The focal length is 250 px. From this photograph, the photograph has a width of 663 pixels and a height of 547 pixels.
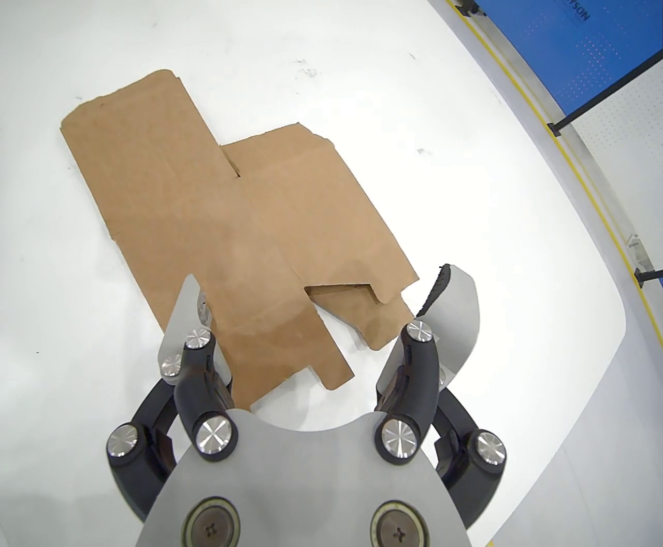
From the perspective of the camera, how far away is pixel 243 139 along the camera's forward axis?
18.5 centimetres

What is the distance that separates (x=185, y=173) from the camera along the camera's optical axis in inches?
5.98

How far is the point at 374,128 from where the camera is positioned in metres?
0.23

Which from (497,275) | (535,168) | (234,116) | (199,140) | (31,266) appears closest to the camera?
(31,266)

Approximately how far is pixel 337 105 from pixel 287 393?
245mm

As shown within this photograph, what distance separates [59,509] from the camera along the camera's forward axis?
0.326ft

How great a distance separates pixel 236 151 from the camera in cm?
17.7

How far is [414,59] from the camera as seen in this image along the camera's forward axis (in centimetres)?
30.0

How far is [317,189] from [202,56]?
152 millimetres

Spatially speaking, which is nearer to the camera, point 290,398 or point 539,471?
point 290,398

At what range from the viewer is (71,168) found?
0.14 m

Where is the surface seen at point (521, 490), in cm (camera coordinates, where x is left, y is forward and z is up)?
(-16.0, 16.7, -16.7)

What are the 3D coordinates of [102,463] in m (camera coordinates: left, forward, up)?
(0.097, 0.110, -0.090)

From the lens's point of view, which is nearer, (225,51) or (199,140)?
(199,140)

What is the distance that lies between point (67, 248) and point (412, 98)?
1.111ft

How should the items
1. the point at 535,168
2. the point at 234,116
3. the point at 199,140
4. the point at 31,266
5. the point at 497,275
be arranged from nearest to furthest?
the point at 31,266 → the point at 199,140 → the point at 234,116 → the point at 497,275 → the point at 535,168

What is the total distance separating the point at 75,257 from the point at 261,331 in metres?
0.11

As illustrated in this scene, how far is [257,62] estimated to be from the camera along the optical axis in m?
0.21

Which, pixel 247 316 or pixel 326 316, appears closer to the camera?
pixel 247 316

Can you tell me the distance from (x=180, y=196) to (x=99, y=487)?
0.15 metres

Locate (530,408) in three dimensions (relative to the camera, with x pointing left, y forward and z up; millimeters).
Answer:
(-184, 191, -116)

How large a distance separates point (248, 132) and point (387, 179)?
0.12m

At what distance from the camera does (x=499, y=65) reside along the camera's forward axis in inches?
76.92
